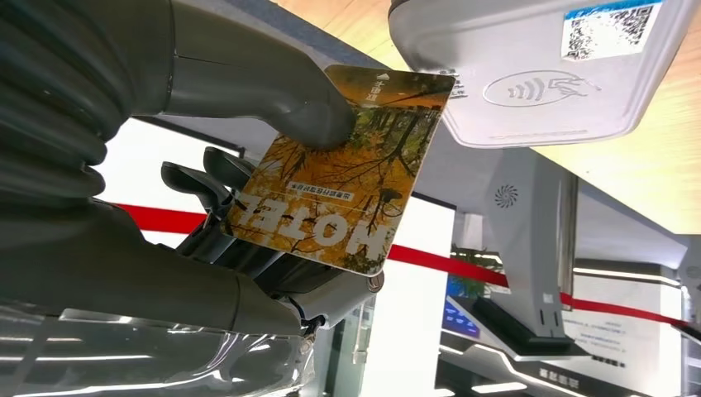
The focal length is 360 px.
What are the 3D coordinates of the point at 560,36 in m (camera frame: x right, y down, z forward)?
(0.070, -0.055, 0.118)

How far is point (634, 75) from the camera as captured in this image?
0.425 feet

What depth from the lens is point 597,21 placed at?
0.365ft

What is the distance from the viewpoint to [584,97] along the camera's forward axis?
14.5 centimetres

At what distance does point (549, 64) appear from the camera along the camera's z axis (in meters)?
0.131

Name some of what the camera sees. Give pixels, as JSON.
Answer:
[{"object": "hotel card", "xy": [339, 169]}]

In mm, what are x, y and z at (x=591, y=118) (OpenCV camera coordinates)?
(108, -37, 157)

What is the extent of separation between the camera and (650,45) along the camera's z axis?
0.385ft

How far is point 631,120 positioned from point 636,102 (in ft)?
0.045

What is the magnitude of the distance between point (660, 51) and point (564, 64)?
28 millimetres

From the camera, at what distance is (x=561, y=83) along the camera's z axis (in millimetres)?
139

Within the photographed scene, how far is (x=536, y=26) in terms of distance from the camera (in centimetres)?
11.7

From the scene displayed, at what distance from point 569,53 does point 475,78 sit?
34 mm

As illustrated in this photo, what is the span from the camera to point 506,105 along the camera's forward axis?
16.0 cm
